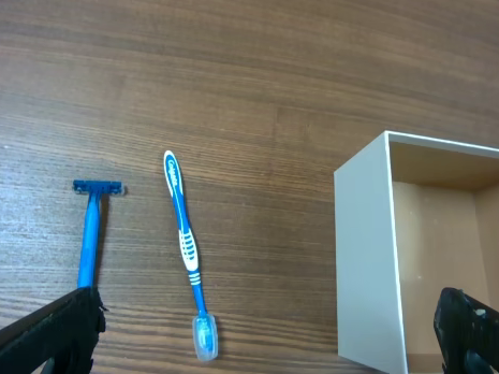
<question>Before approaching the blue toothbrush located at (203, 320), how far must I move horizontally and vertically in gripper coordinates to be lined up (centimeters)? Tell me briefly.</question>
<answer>Go 5.4 cm to the left and 15.8 cm down.</answer>
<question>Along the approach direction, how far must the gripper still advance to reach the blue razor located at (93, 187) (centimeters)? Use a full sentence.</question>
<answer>Counting only the direction the gripper points, the blue razor located at (93, 187) is ahead of the jaw tips by 19.9 cm.</answer>
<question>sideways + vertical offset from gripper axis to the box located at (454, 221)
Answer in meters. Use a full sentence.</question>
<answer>Move the gripper 0.213 m to the right and 0.145 m down.</answer>
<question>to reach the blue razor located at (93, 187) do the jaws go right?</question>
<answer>no</answer>
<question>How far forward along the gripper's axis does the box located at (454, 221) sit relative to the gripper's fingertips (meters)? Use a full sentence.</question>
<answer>The approach depth from the fingertips to the box located at (454, 221) is about 0.268 m.</answer>
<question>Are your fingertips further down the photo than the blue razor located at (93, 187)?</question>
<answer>Yes.</answer>
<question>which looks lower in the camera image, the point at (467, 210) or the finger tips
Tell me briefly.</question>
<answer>In the camera image, the finger tips appear lower than the point at (467, 210).</answer>
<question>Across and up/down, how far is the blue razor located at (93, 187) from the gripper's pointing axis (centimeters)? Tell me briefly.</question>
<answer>It's 15.3 cm to the left and 6.6 cm down.</answer>
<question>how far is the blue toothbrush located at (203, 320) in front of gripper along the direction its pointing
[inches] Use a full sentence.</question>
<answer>Depth-wise, along the approach, the blue toothbrush located at (203, 320) lies in front of the fingers by 5.4 in.</answer>
